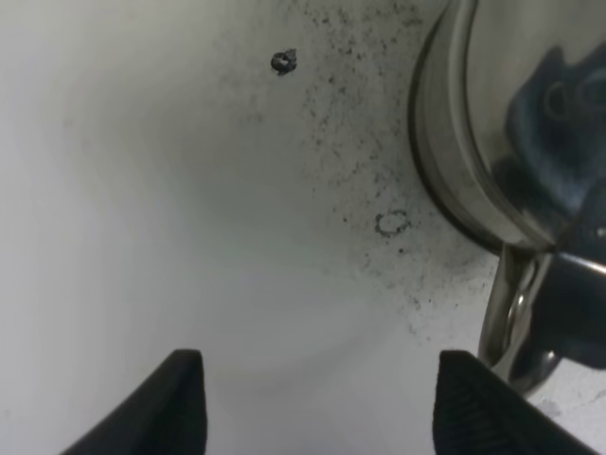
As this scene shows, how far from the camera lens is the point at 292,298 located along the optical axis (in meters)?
0.20

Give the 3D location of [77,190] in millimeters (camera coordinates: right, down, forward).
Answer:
(-83, -15, 208)

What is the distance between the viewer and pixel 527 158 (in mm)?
90

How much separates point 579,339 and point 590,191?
25 millimetres

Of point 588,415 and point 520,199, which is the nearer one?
point 520,199

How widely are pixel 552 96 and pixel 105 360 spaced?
18.4cm

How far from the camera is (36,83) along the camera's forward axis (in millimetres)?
206

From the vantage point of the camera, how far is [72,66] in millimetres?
202

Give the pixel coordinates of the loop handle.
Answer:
(511, 318)

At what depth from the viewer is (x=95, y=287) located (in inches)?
8.36

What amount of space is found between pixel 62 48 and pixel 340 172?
106 millimetres

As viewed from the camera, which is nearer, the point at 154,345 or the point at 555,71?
the point at 555,71

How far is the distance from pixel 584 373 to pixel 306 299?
0.298ft

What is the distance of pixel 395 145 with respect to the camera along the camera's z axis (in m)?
0.18

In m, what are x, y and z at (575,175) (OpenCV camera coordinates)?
(0.040, -0.008, 0.087)

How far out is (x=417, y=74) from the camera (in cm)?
18.0

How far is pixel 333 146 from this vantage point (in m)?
0.19
